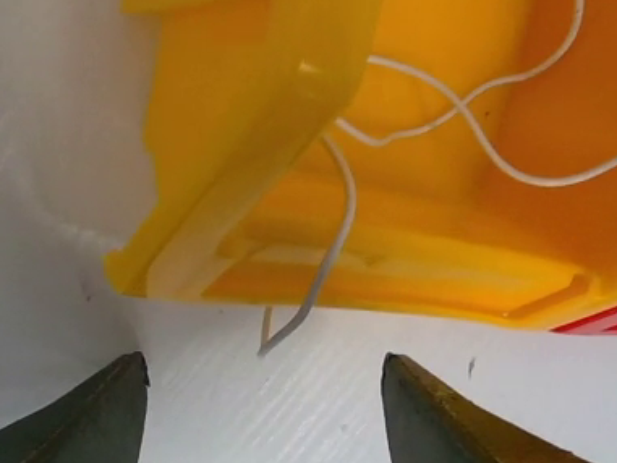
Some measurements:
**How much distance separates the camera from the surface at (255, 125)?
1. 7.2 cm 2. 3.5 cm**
1. 7.2 cm

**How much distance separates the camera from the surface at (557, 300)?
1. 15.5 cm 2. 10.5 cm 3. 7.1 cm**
1. 15.5 cm

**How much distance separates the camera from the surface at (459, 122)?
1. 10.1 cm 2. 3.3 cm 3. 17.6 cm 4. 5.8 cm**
3. 17.6 cm

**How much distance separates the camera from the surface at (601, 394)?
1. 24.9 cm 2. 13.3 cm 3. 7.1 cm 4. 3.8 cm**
1. 24.9 cm

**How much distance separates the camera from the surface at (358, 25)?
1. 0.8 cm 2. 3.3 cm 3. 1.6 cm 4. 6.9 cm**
4. 6.9 cm

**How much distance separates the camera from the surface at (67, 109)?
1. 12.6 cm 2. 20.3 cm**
1. 12.6 cm

